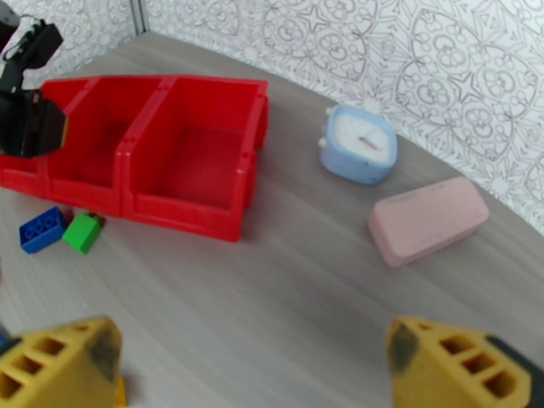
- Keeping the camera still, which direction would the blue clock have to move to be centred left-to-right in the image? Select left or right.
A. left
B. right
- A.
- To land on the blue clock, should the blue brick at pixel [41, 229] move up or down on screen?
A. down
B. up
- B.
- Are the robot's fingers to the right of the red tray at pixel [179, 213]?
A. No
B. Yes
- B.
